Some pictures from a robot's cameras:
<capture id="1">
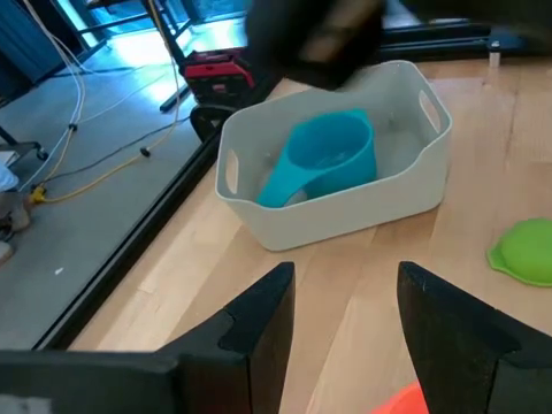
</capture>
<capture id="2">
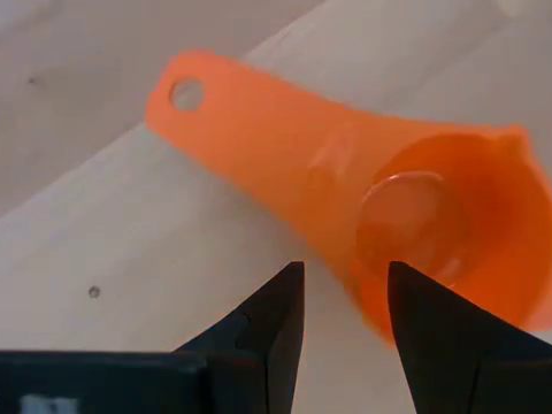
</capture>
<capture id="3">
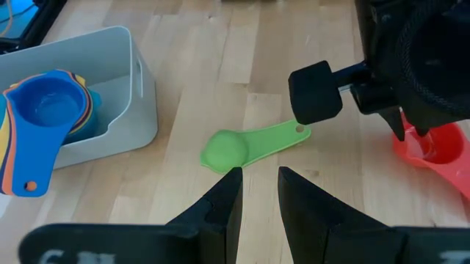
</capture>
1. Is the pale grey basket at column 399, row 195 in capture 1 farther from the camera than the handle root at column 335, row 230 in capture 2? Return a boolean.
true
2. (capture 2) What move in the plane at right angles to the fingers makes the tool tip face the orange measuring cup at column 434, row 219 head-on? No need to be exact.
right by 0.03 m, up by 0.01 m
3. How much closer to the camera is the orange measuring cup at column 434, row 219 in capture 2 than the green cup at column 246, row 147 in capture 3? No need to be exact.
0.15 m
